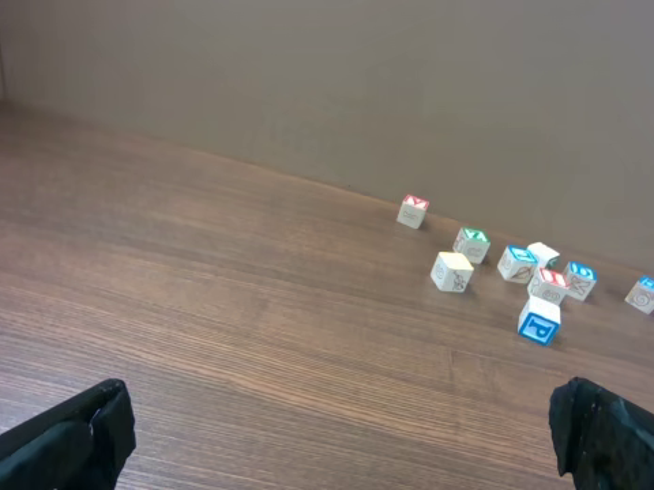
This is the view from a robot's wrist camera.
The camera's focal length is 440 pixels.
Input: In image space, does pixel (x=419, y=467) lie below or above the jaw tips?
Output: below
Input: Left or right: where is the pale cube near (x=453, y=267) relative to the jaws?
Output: right
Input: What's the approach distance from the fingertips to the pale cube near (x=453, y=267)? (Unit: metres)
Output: 0.328 meters
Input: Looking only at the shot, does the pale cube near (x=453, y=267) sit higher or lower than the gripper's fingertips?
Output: higher
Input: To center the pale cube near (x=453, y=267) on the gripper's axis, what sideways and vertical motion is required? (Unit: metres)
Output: right by 0.104 meters / down by 0.147 meters
